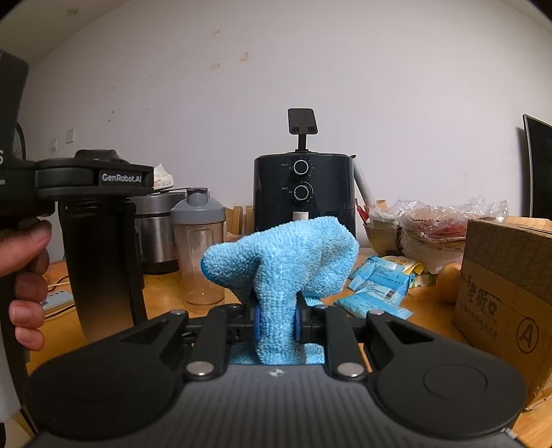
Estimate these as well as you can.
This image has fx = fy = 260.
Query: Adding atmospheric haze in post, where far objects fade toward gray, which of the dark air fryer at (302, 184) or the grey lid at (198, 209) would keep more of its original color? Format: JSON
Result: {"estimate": "the grey lid"}
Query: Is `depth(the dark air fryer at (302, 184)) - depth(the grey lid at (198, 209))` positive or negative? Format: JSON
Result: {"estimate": "positive"}
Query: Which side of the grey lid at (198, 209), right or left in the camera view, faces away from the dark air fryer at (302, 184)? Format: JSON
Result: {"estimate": "left"}
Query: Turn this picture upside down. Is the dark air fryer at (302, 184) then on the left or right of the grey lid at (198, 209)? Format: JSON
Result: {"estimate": "left"}
